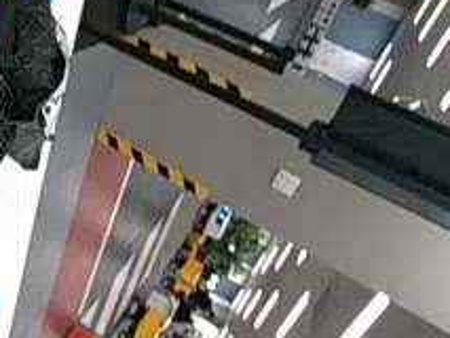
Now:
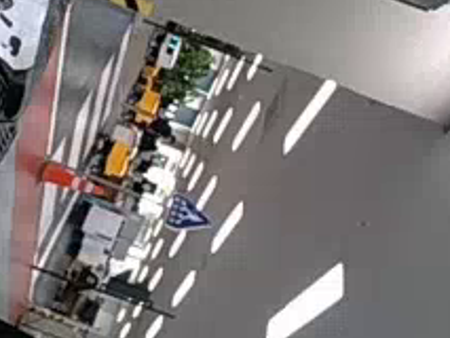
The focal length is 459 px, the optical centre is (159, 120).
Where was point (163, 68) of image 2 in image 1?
[210, 237]
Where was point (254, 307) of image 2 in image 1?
out of view
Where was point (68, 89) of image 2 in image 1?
[114, 248]
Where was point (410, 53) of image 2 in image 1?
out of view
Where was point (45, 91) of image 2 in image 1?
[89, 250]
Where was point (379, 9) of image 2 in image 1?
[443, 232]
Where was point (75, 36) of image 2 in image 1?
[128, 199]
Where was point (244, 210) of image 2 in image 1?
out of view
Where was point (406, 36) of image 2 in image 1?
out of view
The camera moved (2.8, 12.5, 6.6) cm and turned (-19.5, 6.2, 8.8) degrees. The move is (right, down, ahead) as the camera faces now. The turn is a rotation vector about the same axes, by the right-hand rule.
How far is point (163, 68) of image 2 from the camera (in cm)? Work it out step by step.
Same point in image 1: (210, 237)
Lens distortion: small
With the camera's turn undone = (210, 237) rotated by (19.5, -6.2, -8.8) degrees = (164, 73)
Shift in y = 73 - 68 = 5 px, too small to triangulate
Estimated depth: about 1132.6 cm
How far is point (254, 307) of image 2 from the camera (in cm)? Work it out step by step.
Same point in image 1: out of view, so can't triangulate
Estimated depth: about 458.0 cm
